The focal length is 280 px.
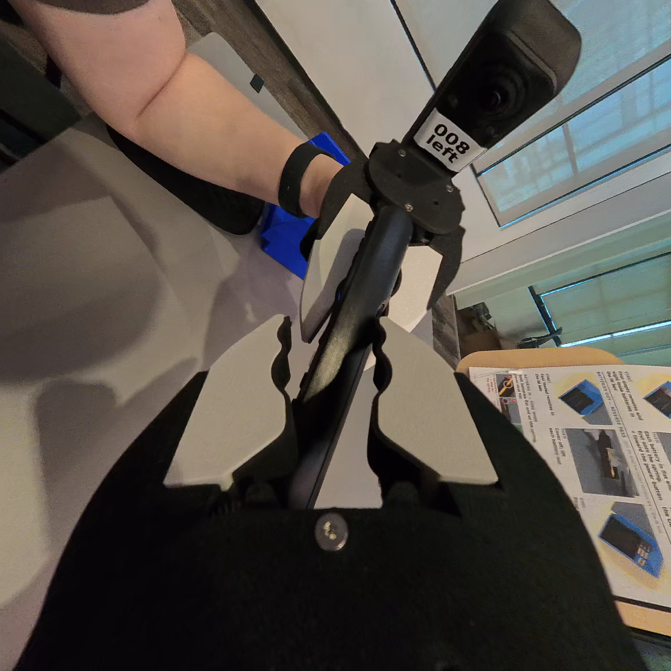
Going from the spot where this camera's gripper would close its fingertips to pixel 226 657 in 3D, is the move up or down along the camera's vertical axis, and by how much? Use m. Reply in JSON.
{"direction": "down", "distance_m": 0.049}

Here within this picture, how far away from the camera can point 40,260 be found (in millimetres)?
234

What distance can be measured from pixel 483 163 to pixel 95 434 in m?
3.398

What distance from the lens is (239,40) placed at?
1.783 meters

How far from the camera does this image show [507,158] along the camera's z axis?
2.610 m

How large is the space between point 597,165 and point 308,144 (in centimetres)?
362.1

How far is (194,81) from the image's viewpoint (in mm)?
260

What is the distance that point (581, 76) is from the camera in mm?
2121

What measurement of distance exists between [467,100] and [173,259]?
30.6cm

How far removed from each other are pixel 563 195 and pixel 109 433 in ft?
12.725

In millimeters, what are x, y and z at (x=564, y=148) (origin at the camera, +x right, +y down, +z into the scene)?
(2037, -1662, 2500)

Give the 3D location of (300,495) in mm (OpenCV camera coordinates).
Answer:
(-14, 63, 111)

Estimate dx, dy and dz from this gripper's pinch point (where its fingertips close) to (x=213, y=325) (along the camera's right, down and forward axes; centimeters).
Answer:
(-14.2, -0.6, 18.4)

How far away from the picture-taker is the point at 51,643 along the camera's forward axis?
4.1cm

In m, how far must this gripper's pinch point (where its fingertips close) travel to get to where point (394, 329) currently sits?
0.039

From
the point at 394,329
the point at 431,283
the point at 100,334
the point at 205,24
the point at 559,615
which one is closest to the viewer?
the point at 559,615

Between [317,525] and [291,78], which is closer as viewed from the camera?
[317,525]

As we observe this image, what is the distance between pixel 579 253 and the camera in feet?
9.653

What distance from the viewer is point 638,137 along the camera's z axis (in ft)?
7.763

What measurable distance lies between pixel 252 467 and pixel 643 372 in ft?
1.936

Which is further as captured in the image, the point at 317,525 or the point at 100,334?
the point at 100,334

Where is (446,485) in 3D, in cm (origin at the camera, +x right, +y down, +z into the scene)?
(2.4, 3.3, 6.2)

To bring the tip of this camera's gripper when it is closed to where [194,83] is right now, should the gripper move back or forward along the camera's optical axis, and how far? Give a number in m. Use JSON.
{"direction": "forward", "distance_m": 0.114}

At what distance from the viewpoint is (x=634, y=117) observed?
227.1 cm

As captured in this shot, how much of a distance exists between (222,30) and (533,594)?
2584 millimetres

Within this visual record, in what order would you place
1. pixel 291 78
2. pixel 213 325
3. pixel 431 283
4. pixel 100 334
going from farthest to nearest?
pixel 291 78 → pixel 213 325 → pixel 100 334 → pixel 431 283

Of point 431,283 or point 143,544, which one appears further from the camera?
point 431,283
